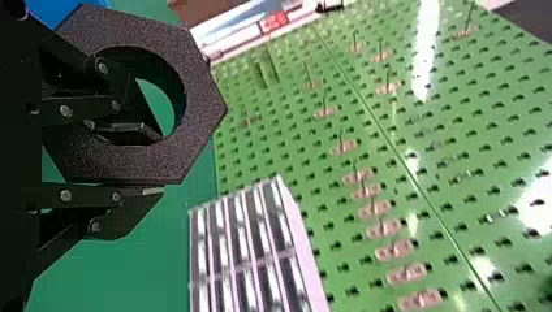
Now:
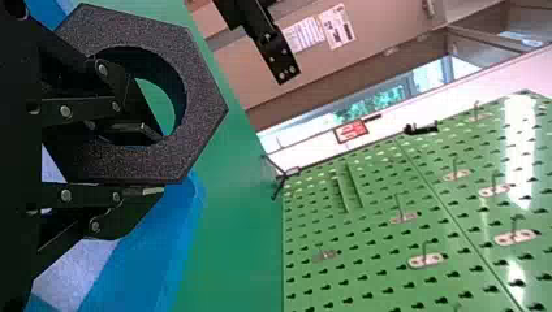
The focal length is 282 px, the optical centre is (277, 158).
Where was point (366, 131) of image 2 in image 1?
[287, 21]
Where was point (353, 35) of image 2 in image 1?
out of view
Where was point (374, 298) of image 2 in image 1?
[286, 143]
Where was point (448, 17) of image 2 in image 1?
out of view
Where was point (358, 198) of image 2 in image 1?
[276, 74]
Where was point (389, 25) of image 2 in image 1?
out of view
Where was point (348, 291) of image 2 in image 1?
[267, 144]
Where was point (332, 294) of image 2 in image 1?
[254, 147]
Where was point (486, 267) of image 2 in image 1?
[366, 109]
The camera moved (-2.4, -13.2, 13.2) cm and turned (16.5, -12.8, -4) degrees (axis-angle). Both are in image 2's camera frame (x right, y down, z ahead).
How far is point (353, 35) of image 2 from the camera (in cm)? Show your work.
In image 1: out of view, so can't triangulate
Depth by eye ≈ 232.0 cm
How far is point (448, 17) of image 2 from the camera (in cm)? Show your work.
In image 1: out of view, so can't triangulate
Depth by eye ≈ 224.7 cm
